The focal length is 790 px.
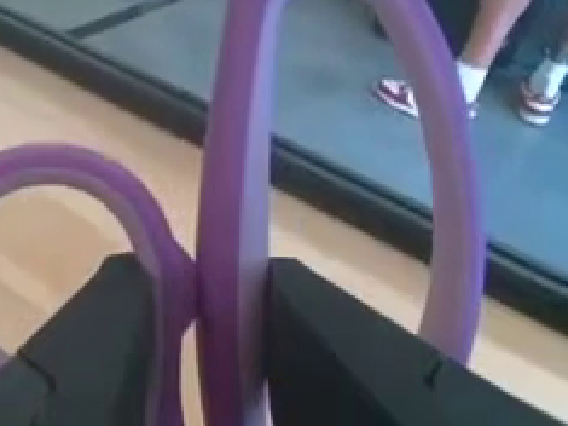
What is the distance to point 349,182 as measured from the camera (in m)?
0.434

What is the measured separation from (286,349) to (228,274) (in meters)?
0.017

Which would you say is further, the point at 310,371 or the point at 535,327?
the point at 535,327

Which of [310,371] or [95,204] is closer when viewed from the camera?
[310,371]

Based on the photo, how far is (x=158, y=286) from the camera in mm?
101

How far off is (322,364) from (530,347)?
1.075 feet

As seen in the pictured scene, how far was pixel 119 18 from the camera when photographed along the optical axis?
2734mm

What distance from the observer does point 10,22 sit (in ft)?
1.644

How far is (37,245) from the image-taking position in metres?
0.360

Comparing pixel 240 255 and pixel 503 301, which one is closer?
pixel 240 255

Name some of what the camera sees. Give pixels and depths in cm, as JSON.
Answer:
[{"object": "purple scissors", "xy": [300, 194], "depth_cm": 44.0}]

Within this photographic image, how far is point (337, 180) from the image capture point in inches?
17.07

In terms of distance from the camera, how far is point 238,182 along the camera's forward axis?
0.107 meters

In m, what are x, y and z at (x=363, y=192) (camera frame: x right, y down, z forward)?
(0.040, -0.011, 0.431)

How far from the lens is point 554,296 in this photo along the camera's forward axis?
15.66 inches

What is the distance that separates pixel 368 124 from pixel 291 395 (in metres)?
2.394

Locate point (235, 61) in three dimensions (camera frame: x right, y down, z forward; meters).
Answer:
(-0.007, -0.021, 0.109)

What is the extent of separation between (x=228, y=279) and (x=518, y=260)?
1.069ft
